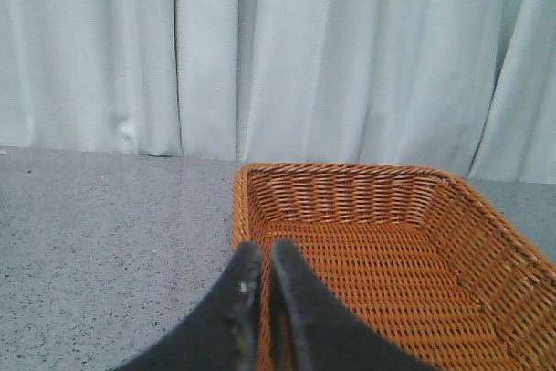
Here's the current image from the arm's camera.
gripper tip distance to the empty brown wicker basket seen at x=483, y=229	35.3 centimeters
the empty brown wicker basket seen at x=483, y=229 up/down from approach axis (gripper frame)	down 12.5 centimeters
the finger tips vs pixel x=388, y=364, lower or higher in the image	higher
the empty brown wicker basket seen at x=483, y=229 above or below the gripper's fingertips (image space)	above
